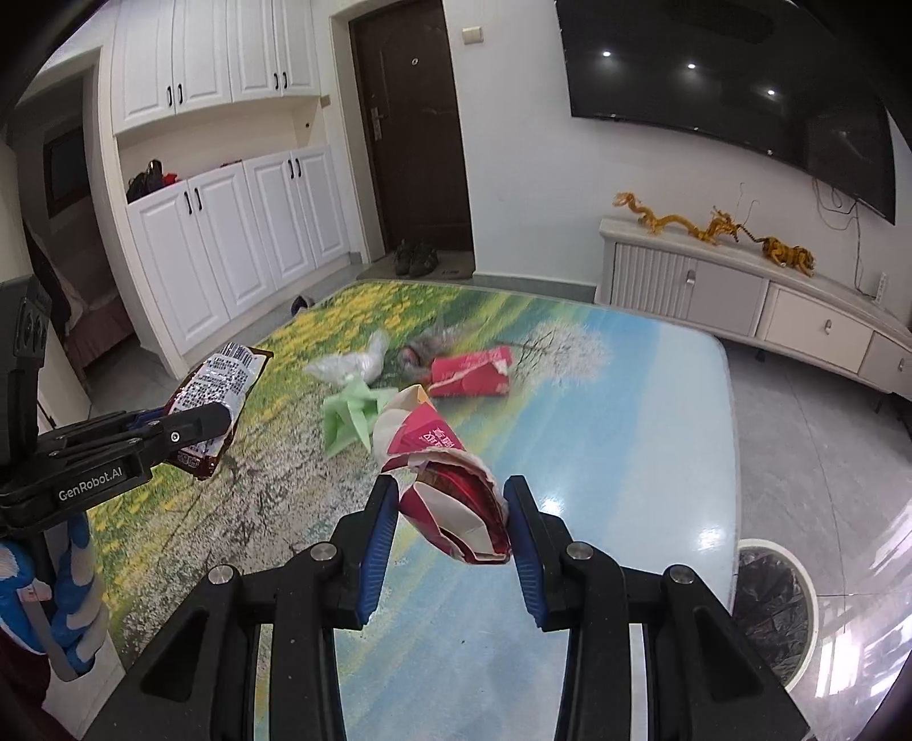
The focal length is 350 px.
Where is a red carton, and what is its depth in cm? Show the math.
Pixel: (470, 373)
Endpoints: (429, 373), (508, 370)
Size in pixels = sqrt((508 - 429)^2 + (373 - 370)^2) = 79 px
Real size: about 6.5 cm
Depth = focal length * real size / size in pixels = 350 * 6.5 / 79 = 28.8 cm
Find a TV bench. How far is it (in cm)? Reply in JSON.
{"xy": [741, 292], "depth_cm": 82.3}
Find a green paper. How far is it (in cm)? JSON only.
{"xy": [350, 413], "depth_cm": 22.6}
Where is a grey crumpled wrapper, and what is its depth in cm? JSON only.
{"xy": [418, 351], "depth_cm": 33.0}
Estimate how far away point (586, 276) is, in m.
1.36
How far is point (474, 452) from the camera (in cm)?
25.3
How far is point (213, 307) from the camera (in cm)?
149.0
